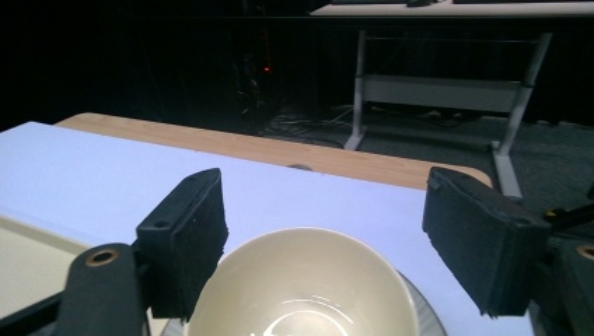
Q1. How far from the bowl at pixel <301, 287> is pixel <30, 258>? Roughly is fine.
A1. 27 cm

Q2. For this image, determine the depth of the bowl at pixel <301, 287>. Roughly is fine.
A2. 22 cm

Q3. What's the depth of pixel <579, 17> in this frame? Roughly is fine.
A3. 87 cm

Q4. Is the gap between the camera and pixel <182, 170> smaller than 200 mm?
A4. No

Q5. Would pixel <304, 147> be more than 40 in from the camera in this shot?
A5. No

